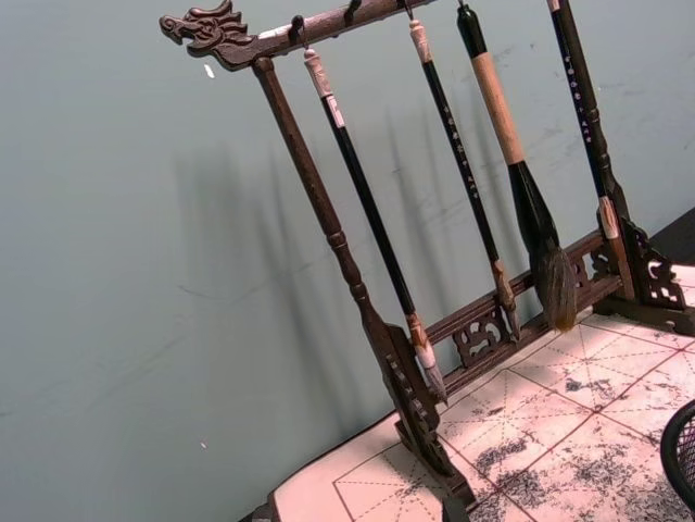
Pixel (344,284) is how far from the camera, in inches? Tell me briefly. The distance from the camera to pixel (344,284) is 20.3 inches.
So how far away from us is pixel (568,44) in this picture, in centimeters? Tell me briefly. The estimated depth of pixel (568,44) from the camera is 40.6 centimeters.
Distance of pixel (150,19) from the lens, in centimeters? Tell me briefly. Looking through the camera, pixel (150,19) is about 42.6 centimeters away.
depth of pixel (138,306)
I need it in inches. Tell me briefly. In this image, the depth of pixel (138,306) is roughly 17.6 inches.
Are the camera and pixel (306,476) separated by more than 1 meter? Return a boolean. false
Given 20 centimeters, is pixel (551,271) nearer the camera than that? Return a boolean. false
